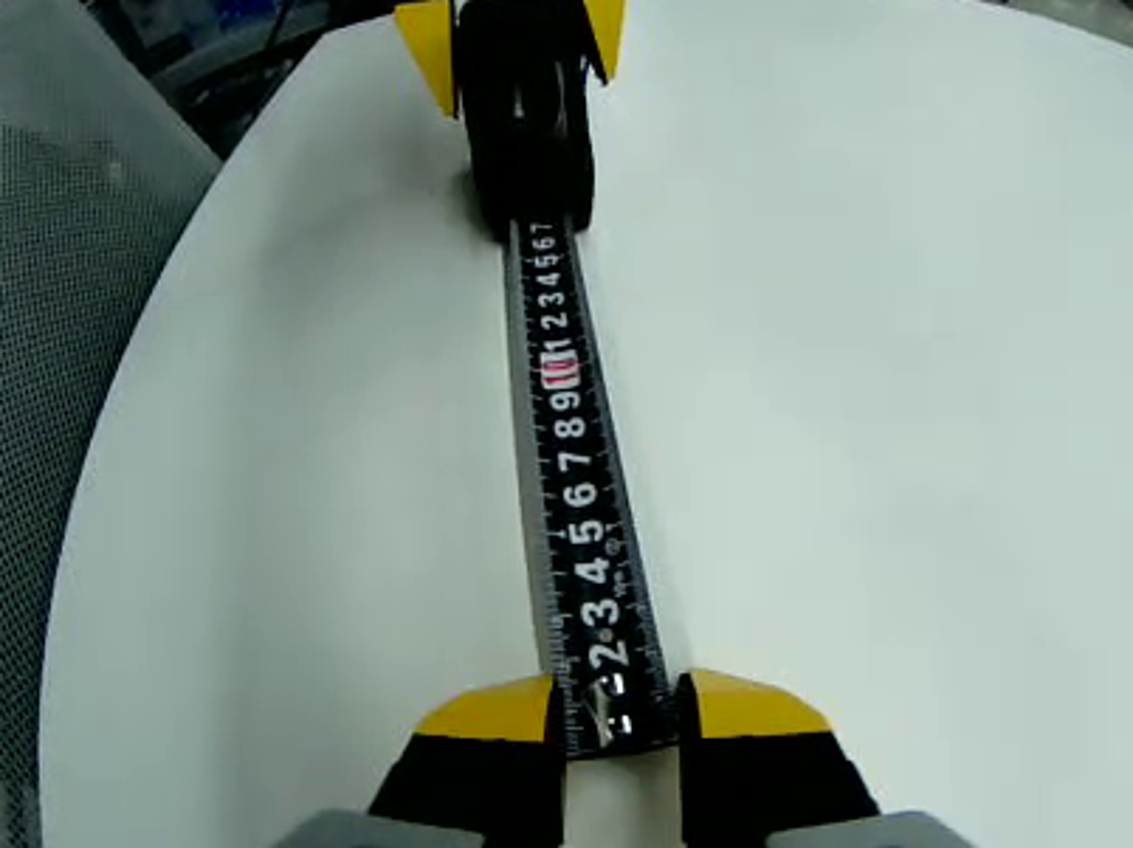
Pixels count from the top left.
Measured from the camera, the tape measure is 129 millimeters away.
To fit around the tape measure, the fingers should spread 24 millimeters.
